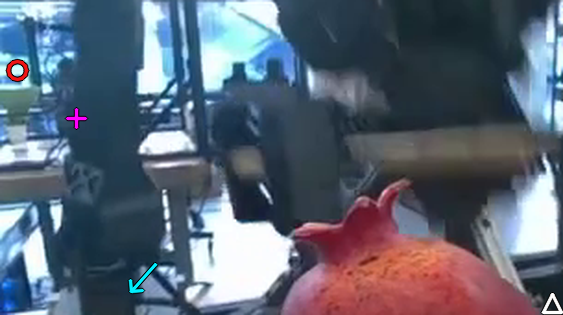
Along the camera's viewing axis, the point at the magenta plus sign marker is 0.503 meters out.
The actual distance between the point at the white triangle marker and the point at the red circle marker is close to 3.723 meters.
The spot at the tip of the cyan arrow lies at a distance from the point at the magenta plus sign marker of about 0.159 meters.
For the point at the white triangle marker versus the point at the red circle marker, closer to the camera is the point at the white triangle marker.
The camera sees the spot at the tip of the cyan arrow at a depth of 0.547 meters.
